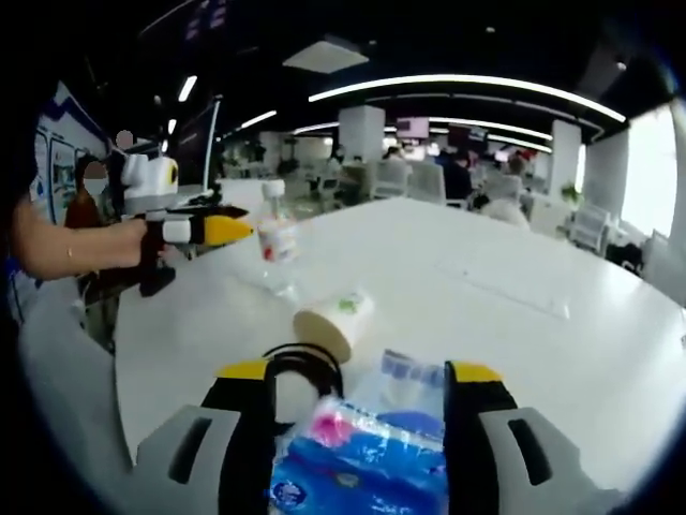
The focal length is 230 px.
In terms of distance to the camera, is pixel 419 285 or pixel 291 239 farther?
pixel 419 285

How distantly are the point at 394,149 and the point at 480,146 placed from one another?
1.248 m

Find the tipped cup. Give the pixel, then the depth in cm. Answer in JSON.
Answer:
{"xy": [334, 313], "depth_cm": 22.2}

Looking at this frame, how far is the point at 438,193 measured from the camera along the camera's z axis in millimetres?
2097

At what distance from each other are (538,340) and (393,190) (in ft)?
8.973

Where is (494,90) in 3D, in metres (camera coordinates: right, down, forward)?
(2.874, -3.536, 2.991)

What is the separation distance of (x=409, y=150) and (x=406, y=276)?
339.9cm

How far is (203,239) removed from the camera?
7.11 inches

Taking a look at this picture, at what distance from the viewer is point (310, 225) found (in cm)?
66.1

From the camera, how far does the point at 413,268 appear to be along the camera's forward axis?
436mm

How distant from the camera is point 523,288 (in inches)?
14.31

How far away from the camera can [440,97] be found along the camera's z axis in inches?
156.52

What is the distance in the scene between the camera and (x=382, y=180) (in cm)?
279.2

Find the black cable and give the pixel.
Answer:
(306, 359)

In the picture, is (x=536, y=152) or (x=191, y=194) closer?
(x=191, y=194)

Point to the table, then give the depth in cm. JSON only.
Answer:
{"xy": [515, 322], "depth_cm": 28.1}

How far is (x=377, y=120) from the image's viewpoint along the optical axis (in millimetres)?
5068

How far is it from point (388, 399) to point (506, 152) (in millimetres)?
5935

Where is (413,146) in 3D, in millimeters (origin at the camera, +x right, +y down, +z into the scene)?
(914, -1822, 3170)

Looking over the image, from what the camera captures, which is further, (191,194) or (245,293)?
(191,194)

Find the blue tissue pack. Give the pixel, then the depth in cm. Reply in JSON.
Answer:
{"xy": [359, 456], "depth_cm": 11.4}
